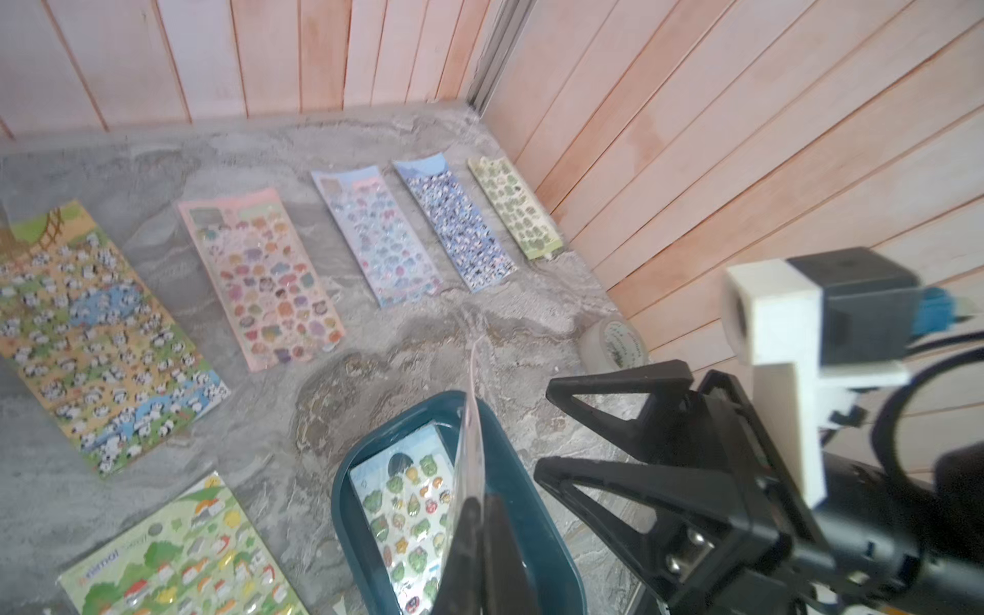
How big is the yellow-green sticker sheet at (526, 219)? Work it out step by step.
Real size ~ 19.7 cm
Endpoints: (485, 158), (550, 256)
Apparent size = sqrt((550 - 485)**2 + (256 - 158)**2) = 118 px
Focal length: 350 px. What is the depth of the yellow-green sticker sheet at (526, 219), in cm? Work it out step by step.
Distance = focal length * real size / apparent size = 350 * 19.7 / 118 = 58.4 cm
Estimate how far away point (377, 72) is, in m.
0.520
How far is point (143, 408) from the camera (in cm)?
28.0
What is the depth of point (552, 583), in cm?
33.6
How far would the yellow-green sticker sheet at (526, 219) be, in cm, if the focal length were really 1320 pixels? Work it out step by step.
Distance = focal length * real size / apparent size = 1320 * 19.7 / 118 = 220.4 cm
